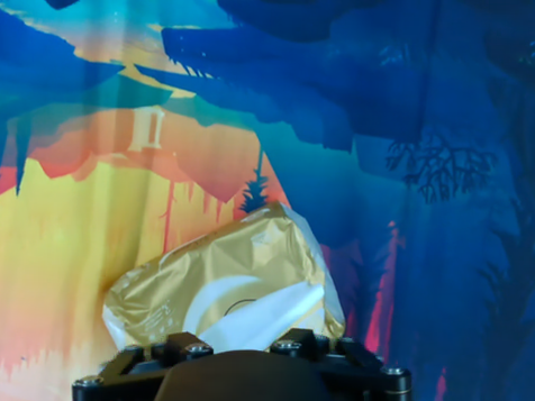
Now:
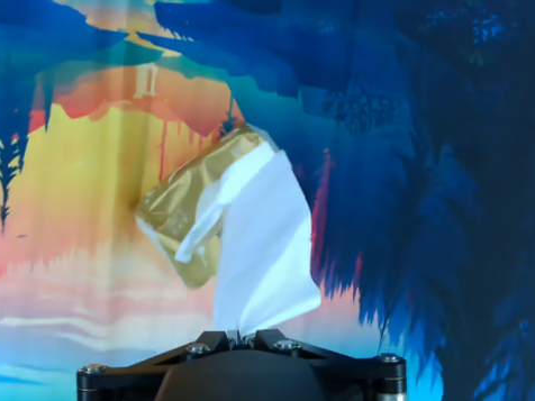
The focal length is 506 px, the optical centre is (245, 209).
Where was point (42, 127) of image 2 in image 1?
[12, 189]
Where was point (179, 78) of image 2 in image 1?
[192, 125]
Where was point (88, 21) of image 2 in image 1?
[76, 53]
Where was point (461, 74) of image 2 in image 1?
out of view
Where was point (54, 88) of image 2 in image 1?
[30, 138]
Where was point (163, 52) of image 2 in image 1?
[172, 92]
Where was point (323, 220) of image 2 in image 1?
[387, 322]
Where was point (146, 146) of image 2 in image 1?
[146, 215]
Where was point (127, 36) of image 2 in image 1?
[122, 70]
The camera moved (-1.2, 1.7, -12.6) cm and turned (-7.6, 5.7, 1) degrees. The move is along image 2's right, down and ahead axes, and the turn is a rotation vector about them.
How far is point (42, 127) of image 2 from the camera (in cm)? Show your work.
Match in image 1: (12, 189)
Lens distortion: small
Corrected for the turn = (12, 189) rotated by (7.6, -5.7, -1) degrees = (-57, 123)
Shift in x = -57 - 42 = -99 px
Pixels from centre = -57 - 245 = -302 px
Depth = (focal length · move right - pixels from centre · move ahead) / shift = (506 · (-1.2) - (-302) · (-12.6)) / (-99) = (-607.2 - 3805.2) / (-99) = -4412.4 / (-99) = 44.6 cm
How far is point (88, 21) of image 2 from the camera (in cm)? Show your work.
Match in image 1: (76, 53)
Lens distortion: small
Corrected for the turn = (76, 53) rotated by (7.6, -5.7, -1) degrees = (3, -29)
Shift in x = 3 - 88 = -85 px
Pixels from centre = 3 - 245 = -242 px
Depth = (focal length · move right - pixels from centre · move ahead) / shift = (506 · (-1.2) - (-242) · (-12.6)) / (-85) = (-607.2 - 3049.2) / (-85) = -3656.4 / (-85) = 43.0 cm
